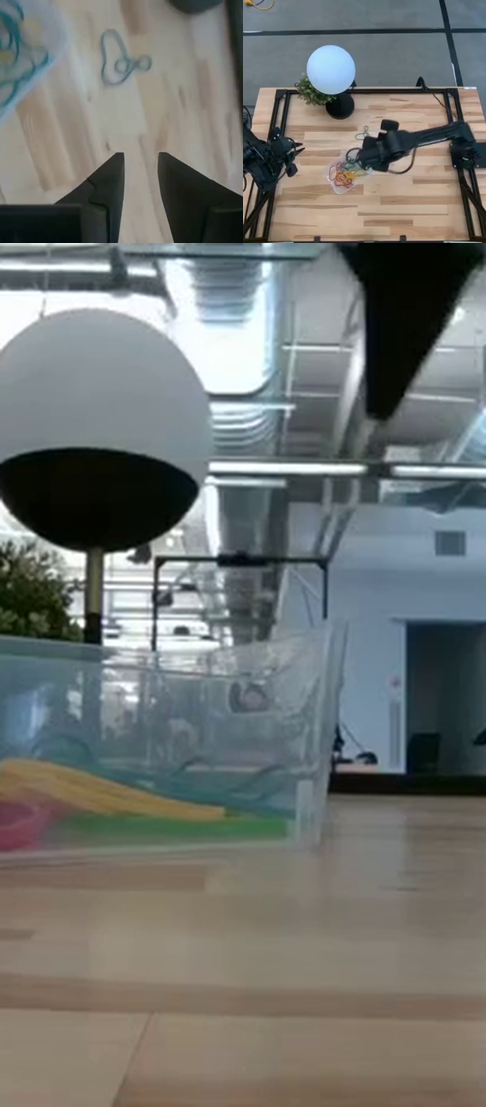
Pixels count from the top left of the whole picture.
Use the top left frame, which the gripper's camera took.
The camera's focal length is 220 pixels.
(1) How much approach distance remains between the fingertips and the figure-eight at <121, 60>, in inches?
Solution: Approx. 9.4 inches.
